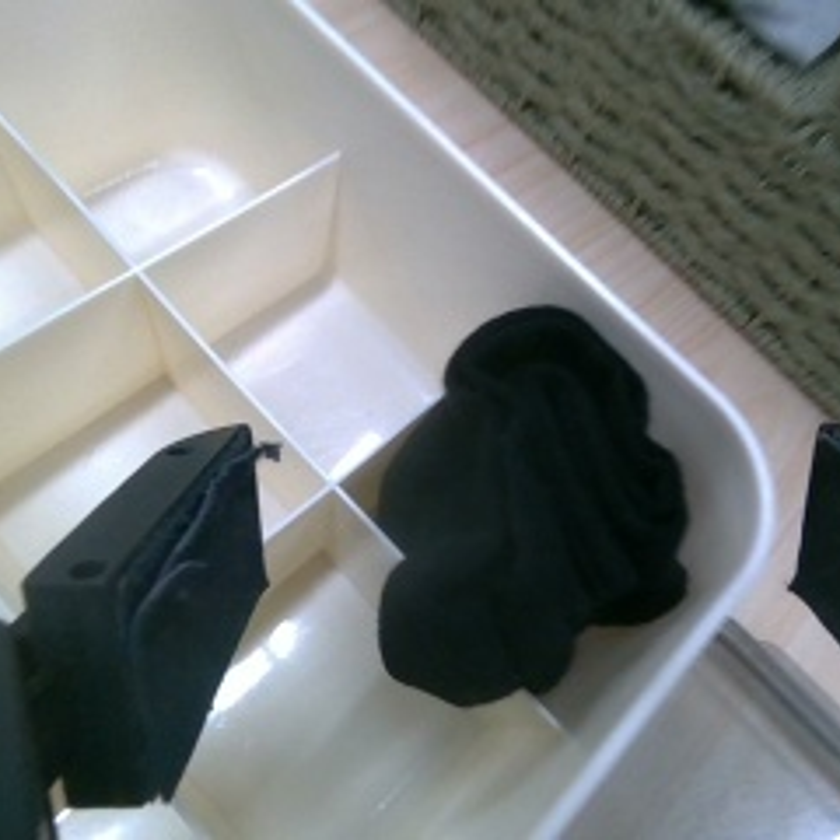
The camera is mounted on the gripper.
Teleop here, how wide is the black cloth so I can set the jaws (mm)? Around 61 millimetres.
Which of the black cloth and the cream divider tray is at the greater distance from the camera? The cream divider tray.
